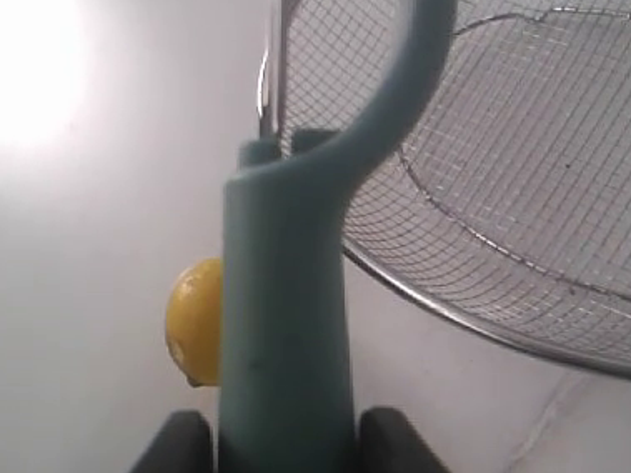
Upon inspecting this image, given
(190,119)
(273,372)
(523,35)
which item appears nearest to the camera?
(273,372)

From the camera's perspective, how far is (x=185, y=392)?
423 mm

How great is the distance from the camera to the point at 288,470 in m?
0.101

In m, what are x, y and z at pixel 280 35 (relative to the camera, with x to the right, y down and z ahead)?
(-0.018, -0.105, 0.431)

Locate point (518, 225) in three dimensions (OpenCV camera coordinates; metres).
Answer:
(0.092, -0.005, 0.381)

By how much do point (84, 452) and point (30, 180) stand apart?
0.206 meters

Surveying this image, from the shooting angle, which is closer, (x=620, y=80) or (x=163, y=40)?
(x=620, y=80)

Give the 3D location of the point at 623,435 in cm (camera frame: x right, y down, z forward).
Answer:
(12.0, 7.8, 32.8)

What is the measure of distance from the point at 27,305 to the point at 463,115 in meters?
0.286

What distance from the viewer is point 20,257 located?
52.5 cm

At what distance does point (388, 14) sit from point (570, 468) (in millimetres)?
247

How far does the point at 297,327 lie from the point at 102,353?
37.1 cm

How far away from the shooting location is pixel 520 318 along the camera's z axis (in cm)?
35.5

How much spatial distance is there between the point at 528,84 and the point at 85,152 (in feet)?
0.946

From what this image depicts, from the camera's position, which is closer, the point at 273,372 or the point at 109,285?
the point at 273,372

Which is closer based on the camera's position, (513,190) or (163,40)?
(513,190)

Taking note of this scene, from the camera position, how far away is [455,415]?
0.358 meters

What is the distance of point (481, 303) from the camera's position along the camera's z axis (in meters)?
0.367

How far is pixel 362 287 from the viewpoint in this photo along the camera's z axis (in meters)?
0.404

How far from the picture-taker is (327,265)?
0.117m

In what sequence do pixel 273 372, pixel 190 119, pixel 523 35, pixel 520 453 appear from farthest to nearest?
1. pixel 190 119
2. pixel 523 35
3. pixel 520 453
4. pixel 273 372

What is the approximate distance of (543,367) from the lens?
1.153 ft

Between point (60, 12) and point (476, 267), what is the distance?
1.331ft
